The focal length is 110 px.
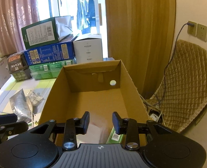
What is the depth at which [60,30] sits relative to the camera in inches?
17.71

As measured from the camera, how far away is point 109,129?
1.003ft

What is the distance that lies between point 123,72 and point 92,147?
0.324 metres

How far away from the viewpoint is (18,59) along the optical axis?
47.4 centimetres

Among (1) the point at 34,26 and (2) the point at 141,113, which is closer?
(2) the point at 141,113

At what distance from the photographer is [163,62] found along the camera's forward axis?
0.768 m

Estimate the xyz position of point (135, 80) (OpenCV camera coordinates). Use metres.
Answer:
(0.254, -0.027, 0.846)

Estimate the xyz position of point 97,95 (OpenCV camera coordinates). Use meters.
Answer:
(-0.024, 0.045, 0.429)

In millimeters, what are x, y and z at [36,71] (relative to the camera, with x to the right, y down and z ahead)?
(-365, -75, 511)

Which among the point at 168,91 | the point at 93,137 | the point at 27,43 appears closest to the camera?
the point at 93,137

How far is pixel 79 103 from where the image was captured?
0.397m

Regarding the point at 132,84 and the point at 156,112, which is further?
the point at 156,112

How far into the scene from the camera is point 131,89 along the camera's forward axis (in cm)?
27.7

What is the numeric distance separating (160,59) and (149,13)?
0.360 m

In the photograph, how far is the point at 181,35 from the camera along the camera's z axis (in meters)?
0.546

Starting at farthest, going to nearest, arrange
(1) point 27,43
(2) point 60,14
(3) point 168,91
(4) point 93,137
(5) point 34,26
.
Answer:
(2) point 60,14, (3) point 168,91, (1) point 27,43, (5) point 34,26, (4) point 93,137

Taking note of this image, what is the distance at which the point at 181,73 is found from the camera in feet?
1.779

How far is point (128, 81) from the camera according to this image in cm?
31.0

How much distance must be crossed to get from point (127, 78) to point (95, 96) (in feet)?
0.559

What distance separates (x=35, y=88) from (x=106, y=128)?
0.423 m

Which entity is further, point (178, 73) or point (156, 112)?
point (156, 112)

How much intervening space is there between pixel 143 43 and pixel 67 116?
0.644 meters

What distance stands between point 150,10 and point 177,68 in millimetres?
418
